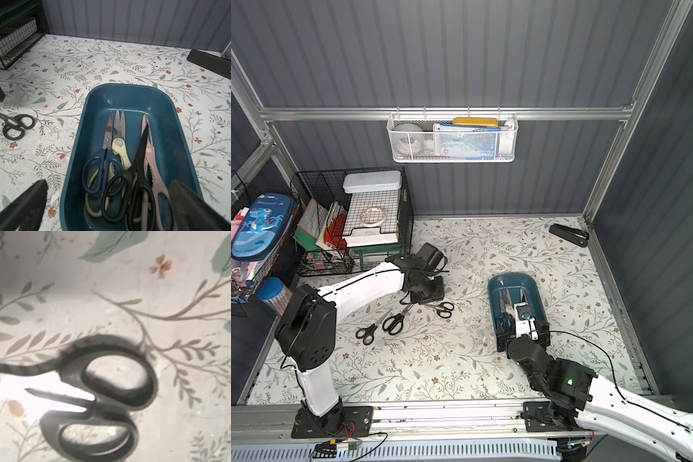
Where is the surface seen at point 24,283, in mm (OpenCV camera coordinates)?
(-39, -26, 133)

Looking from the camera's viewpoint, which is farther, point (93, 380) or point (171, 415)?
point (171, 415)

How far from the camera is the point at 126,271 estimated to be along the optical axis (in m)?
0.147

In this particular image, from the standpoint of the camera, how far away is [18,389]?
0.480 feet

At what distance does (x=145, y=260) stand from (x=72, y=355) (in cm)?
5.3

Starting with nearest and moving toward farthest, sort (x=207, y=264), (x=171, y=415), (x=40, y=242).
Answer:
1. (x=40, y=242)
2. (x=207, y=264)
3. (x=171, y=415)

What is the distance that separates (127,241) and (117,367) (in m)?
0.057

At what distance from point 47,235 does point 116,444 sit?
0.107m

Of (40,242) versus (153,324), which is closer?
(40,242)

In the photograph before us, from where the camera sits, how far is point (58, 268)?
0.136m

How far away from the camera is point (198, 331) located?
17.1 centimetres

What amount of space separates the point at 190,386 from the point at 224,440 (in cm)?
4.4

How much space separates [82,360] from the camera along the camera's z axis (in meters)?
0.148

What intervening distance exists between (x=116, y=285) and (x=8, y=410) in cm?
7.4

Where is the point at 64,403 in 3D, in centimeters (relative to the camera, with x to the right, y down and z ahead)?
(-2.5, 2.5, 15.6)

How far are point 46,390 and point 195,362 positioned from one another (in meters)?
0.079

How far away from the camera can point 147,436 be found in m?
0.183

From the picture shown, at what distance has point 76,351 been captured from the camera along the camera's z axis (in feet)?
0.495

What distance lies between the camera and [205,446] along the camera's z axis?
19.9 cm

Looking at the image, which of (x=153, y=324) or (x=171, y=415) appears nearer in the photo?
(x=153, y=324)

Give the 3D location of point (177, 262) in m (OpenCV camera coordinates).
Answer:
(0.029, -0.038, 0.153)

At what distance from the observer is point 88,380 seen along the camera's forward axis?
157mm

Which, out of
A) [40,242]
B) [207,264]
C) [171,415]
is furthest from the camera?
[171,415]
